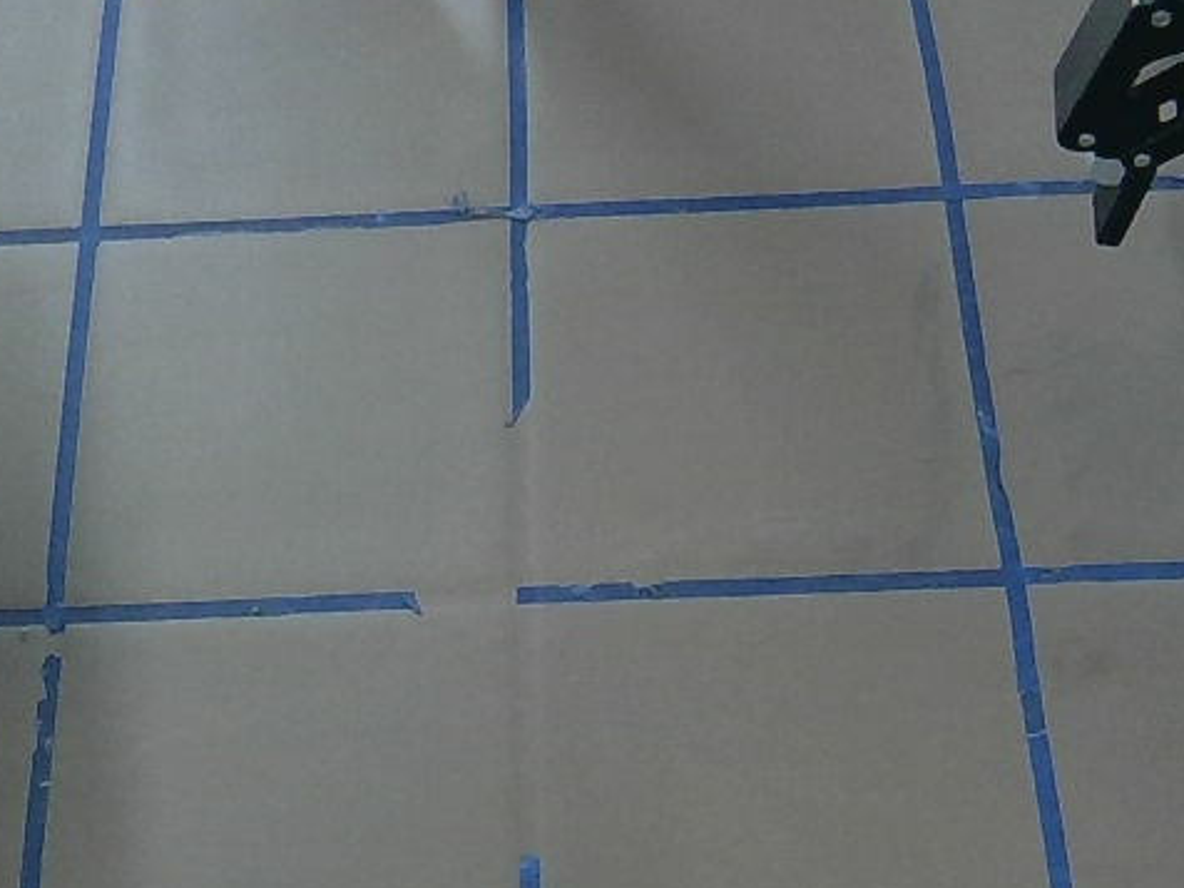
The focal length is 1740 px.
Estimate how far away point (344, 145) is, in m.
1.006
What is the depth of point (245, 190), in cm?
99.7
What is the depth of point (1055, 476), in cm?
89.8
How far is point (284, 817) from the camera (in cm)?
84.0
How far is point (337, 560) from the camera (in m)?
0.900
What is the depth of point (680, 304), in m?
0.949
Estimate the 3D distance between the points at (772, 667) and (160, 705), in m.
0.306
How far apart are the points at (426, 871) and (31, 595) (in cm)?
25.7
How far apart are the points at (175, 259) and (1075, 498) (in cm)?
50.8
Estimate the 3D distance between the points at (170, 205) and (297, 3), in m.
0.162
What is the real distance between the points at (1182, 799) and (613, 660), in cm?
27.8
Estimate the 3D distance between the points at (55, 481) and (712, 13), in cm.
47.6
